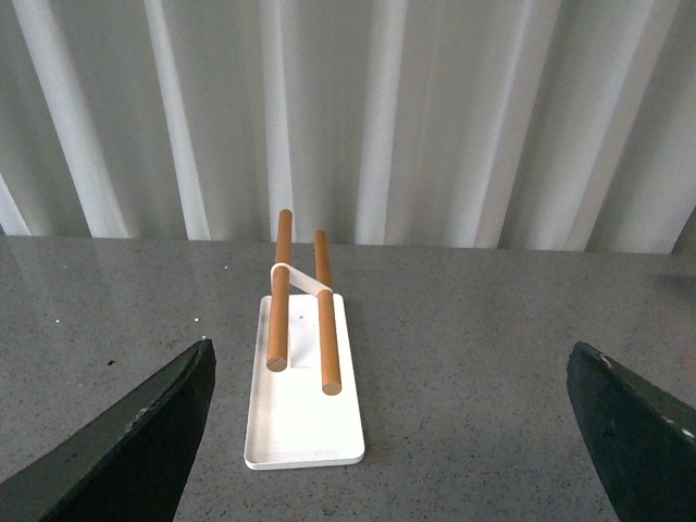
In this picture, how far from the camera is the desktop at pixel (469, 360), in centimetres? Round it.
about 51 centimetres
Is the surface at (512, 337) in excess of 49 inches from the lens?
no
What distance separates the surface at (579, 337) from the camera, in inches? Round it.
about 22 inches
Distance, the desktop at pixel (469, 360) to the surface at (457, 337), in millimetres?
about 42 millimetres
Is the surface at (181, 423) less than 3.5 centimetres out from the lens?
no
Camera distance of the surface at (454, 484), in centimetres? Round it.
about 38 centimetres
